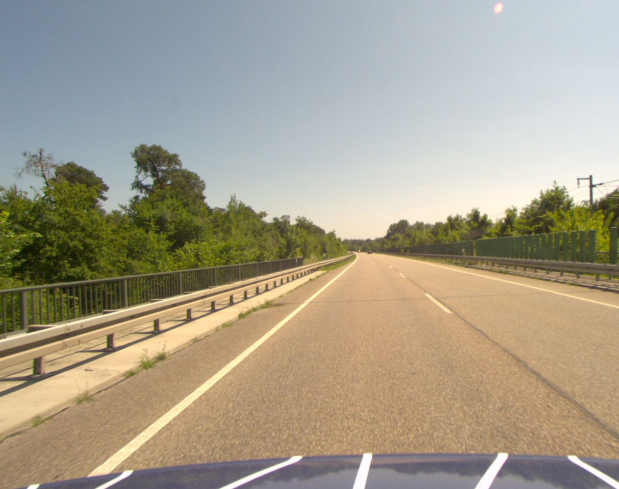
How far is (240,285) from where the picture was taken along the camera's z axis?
512 inches

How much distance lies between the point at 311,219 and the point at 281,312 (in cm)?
3903

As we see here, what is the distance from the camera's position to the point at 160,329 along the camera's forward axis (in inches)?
351

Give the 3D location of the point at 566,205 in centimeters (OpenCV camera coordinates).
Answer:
(2299, -348, 3268)

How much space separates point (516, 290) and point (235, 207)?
4575 centimetres

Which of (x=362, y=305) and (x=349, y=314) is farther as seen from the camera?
(x=362, y=305)

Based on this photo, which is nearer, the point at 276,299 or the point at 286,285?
the point at 276,299

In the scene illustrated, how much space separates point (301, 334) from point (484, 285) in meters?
10.0

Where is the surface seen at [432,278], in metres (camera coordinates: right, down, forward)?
(6.38, 1.77, 19.66)

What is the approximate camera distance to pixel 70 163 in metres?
76.1

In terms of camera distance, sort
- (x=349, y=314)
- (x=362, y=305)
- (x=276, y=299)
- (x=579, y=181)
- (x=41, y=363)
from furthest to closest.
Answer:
1. (x=579, y=181)
2. (x=276, y=299)
3. (x=362, y=305)
4. (x=349, y=314)
5. (x=41, y=363)

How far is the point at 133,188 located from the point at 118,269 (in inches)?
930

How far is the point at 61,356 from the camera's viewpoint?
5.26m

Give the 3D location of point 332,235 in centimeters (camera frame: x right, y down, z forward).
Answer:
(485, -157, 7598)

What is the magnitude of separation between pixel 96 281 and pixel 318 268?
15850 millimetres

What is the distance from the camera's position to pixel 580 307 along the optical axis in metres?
8.93

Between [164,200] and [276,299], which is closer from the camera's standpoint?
[276,299]

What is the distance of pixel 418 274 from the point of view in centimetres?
2328

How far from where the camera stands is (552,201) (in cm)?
3423

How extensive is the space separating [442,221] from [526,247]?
56.0 m

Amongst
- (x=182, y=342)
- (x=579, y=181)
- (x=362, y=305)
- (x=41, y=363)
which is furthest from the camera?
(x=579, y=181)

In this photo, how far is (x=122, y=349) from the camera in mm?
7270

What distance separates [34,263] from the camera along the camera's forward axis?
1226 inches
